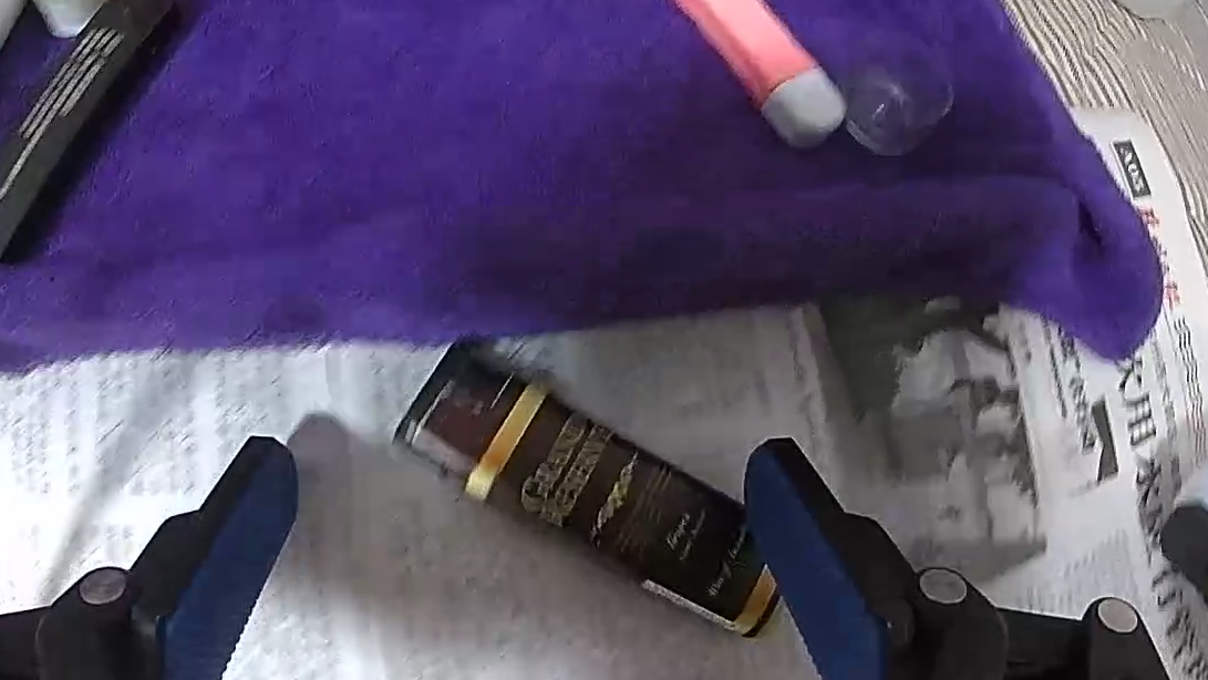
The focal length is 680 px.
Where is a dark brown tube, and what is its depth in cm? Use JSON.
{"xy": [597, 490], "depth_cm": 11.4}
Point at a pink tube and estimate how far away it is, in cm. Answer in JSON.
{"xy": [724, 19], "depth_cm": 14.9}
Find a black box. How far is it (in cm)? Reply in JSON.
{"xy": [71, 124], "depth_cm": 12.7}
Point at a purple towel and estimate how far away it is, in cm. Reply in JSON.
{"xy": [364, 119], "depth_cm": 14.3}
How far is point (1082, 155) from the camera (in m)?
0.114
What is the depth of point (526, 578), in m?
0.115
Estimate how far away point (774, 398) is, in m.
0.131
